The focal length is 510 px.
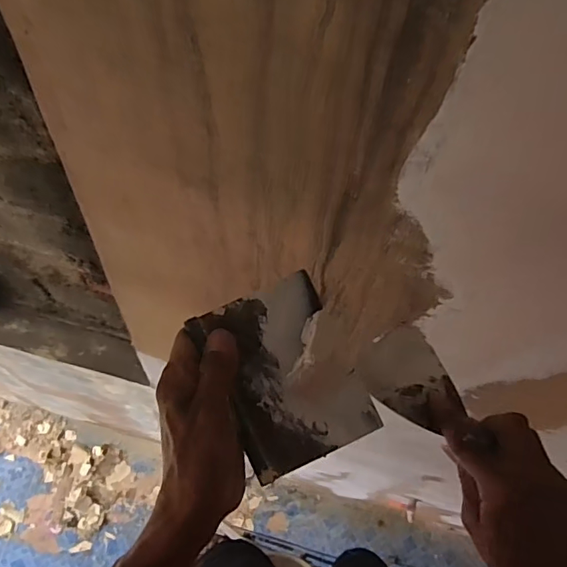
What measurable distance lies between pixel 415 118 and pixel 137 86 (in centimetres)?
22.4

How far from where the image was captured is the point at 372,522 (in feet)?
7.907

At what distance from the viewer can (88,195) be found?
609 mm

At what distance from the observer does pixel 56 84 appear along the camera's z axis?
47.0cm

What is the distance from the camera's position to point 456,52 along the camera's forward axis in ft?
1.134

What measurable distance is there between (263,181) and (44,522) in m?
2.570

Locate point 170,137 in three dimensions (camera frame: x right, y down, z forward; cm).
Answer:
(-10.2, -12.6, 48.6)

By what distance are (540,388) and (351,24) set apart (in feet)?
2.100

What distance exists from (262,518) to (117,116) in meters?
2.351

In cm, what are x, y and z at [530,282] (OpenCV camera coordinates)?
(26.6, 0.3, 56.1)

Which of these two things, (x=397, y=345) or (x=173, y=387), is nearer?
(x=173, y=387)

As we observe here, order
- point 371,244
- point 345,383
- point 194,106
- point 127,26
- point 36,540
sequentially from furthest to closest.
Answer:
1. point 36,540
2. point 371,244
3. point 194,106
4. point 127,26
5. point 345,383

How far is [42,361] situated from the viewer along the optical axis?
1.533 meters

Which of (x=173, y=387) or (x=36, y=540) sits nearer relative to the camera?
(x=173, y=387)

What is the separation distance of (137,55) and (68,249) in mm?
809

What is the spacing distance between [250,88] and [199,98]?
0.048m

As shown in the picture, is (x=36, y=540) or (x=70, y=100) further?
(x=36, y=540)

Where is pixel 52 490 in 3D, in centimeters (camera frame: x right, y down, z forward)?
(-118.5, 105.5, 245.1)

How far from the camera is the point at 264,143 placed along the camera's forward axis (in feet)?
1.493

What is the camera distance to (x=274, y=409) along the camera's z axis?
32.8 cm

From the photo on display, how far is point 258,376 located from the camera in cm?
33.3

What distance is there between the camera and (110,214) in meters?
0.636

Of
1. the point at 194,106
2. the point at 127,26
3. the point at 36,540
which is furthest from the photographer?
the point at 36,540
